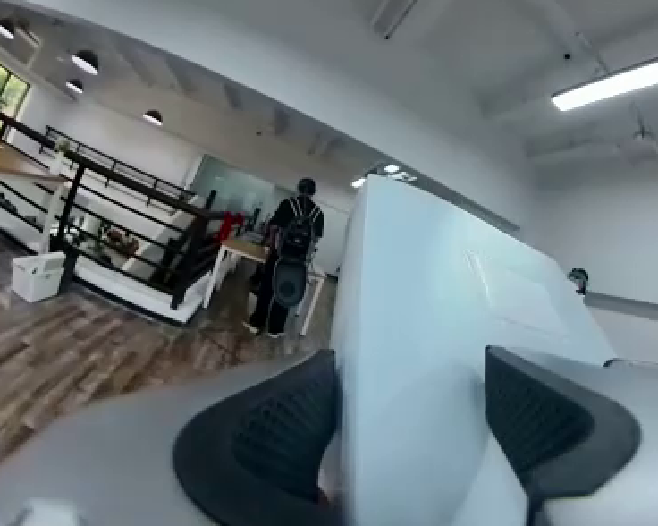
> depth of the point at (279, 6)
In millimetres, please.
About 2212 millimetres from the camera.
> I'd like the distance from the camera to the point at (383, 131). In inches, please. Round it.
103 inches or so.
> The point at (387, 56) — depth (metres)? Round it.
About 2.49 metres.
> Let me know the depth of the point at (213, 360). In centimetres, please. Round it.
Roughly 213 centimetres.
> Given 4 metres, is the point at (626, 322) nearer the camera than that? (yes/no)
Yes.
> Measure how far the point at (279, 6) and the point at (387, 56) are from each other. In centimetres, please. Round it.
Roughly 132 centimetres.
